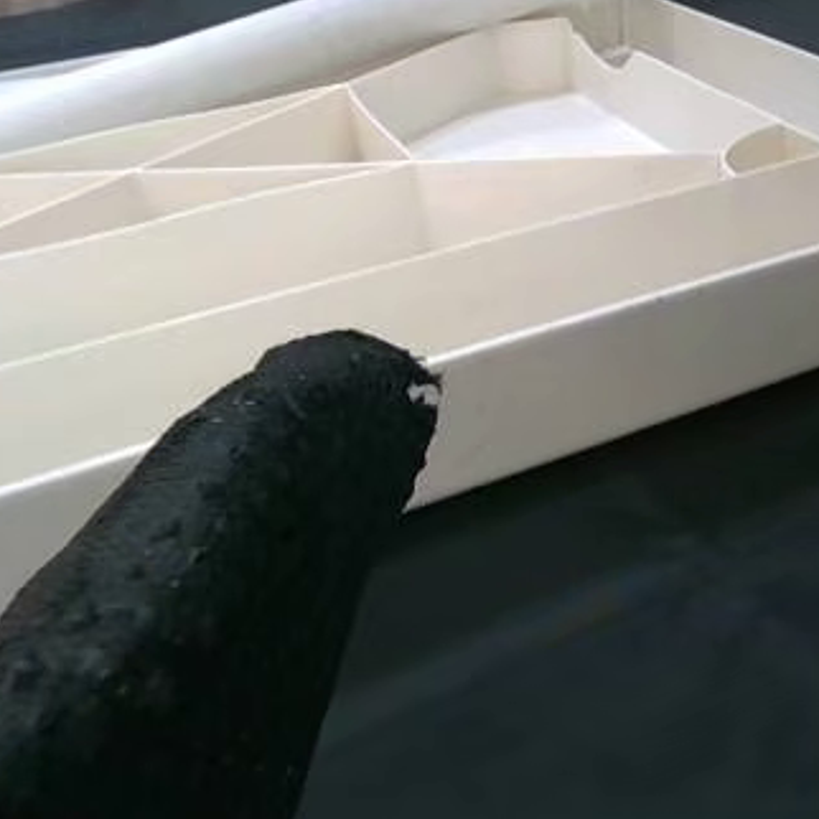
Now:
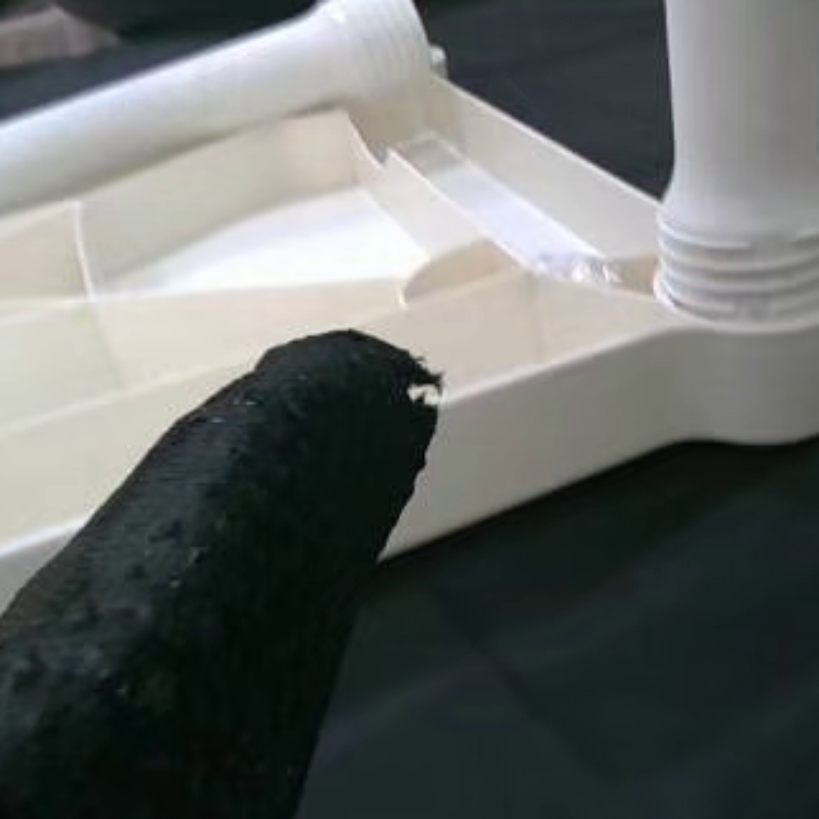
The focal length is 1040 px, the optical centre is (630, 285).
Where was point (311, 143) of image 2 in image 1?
[533, 48]
